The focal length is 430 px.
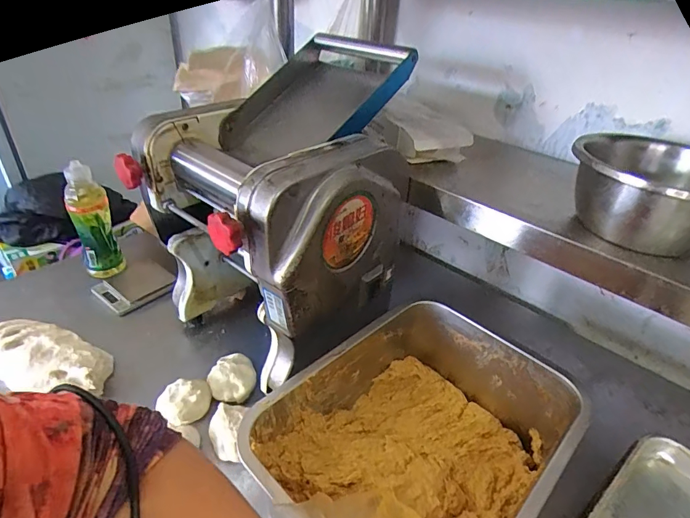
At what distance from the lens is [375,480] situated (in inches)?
18.74

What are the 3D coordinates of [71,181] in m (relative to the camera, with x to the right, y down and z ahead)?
(-0.459, -0.129, 0.712)

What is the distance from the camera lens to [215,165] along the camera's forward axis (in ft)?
1.72

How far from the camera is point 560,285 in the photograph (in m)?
0.81

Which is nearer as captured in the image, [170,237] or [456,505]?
[456,505]

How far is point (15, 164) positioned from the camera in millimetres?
1100

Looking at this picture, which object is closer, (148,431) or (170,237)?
(148,431)

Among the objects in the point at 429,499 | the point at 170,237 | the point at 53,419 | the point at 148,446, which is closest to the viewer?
the point at 53,419

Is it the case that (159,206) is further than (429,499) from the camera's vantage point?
Yes

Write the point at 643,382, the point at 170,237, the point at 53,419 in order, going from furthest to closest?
1. the point at 643,382
2. the point at 170,237
3. the point at 53,419

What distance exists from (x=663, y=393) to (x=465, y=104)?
58.9cm

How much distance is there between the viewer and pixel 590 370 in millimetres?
736

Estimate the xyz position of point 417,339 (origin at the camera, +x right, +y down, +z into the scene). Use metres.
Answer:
(0.110, 0.123, 0.648)

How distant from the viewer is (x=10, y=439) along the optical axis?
0.23 m

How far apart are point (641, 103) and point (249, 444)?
2.416ft

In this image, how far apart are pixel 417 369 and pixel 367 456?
166mm

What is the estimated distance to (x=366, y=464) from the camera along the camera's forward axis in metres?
0.50

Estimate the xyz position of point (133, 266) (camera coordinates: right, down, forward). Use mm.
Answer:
(-416, 14, 839)

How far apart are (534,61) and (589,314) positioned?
1.530ft

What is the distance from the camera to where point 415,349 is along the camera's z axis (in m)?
0.67

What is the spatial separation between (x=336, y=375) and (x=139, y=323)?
0.41 meters

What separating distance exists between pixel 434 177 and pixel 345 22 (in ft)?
1.43

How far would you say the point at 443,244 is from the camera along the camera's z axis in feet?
3.18
